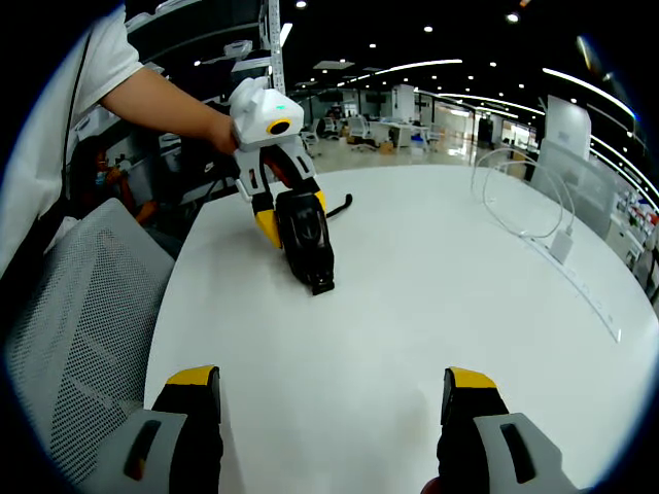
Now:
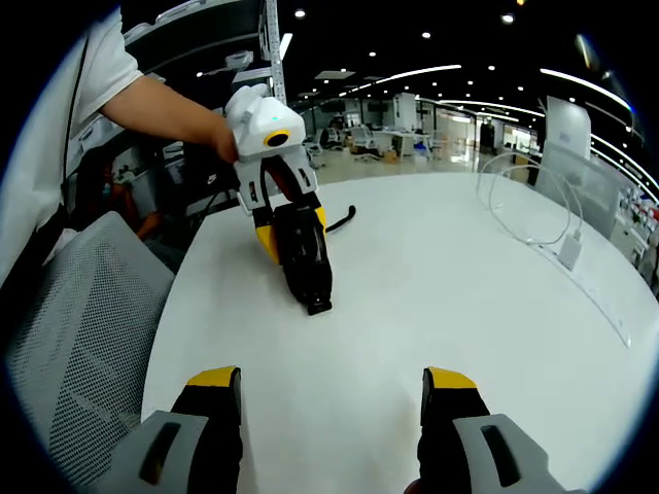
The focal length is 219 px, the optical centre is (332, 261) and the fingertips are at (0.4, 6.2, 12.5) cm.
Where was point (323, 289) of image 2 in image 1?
[327, 270]
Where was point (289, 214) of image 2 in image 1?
[291, 199]
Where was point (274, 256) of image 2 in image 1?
[275, 240]
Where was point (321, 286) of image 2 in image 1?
[325, 267]
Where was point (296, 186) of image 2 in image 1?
[295, 173]
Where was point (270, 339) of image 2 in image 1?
[272, 320]
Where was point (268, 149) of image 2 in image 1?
[270, 137]
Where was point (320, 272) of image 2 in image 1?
[323, 254]
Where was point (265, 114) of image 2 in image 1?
[268, 104]
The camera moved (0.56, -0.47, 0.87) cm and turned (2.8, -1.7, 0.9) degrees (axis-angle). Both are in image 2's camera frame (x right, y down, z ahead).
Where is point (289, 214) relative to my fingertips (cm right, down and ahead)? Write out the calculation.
Match in image 1: (291, 199)
Lens distortion: small
Without the rotation = (291, 199) rotated by (-2.8, 1.7, -0.9) degrees = (297, 211)
Parallax in x = 297 - 289 = 8 px, too small to triangulate
Estimated depth ≈ 20.8 cm
Right of the camera ≈ -4.2 cm
Down from the camera ≈ -4.6 cm
From the fingertips = (right, down, depth) - fingertips = (-4.2, -4.6, 20.8) - (0.4, 6.2, 12.5) = (-4.6, -10.8, 8.3) cm
If I closed now, would that point be between the fingertips? no
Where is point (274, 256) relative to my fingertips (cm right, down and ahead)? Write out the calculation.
Match in image 1: (275, 240)
Lens distortion: small
Without the rotation = (275, 240) rotated by (-2.8, 1.7, -0.9) degrees = (282, 252)
Parallax in x = 282 - 274 = 8 px, too small to triangulate
Estimated depth ≈ 24.3 cm
Right of the camera ≈ -6.6 cm
Down from the camera ≈ -0.6 cm
From the fingertips = (right, down, depth) - fingertips = (-6.6, -0.6, 24.3) - (0.4, 6.2, 12.5) = (-7.0, -6.8, 11.8) cm
If I closed now, would that point be between the fingertips? no
